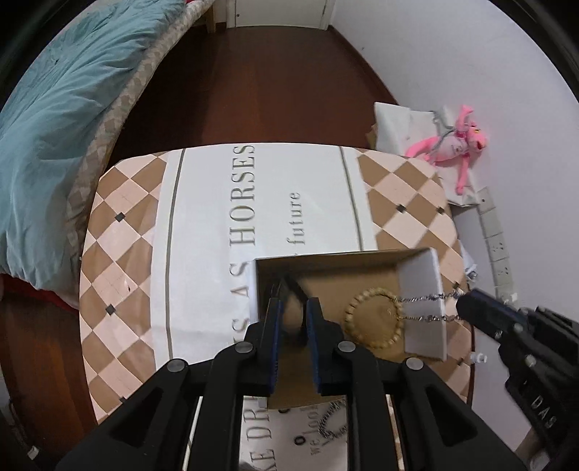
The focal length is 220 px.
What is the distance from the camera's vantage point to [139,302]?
0.678 feet

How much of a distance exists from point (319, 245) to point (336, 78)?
1314 millimetres

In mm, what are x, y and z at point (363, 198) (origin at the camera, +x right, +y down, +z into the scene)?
(97, -64, 280)

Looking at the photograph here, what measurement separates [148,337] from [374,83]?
157.6 centimetres

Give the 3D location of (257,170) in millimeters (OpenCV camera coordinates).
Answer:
(-42, -97, 271)

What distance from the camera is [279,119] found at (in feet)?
2.892

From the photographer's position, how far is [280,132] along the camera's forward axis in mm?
860

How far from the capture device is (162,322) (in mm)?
205

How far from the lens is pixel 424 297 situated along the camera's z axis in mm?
199

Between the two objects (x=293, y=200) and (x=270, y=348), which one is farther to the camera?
(x=293, y=200)

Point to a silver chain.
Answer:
[430,297]

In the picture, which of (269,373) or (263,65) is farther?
(263,65)

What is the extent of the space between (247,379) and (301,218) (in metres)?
0.209

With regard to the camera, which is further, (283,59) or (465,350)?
(283,59)

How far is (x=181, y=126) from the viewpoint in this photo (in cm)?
81.3

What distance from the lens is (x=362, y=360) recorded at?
0.071 m

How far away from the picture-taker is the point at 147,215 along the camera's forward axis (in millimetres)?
236

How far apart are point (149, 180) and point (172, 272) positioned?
0.445 ft
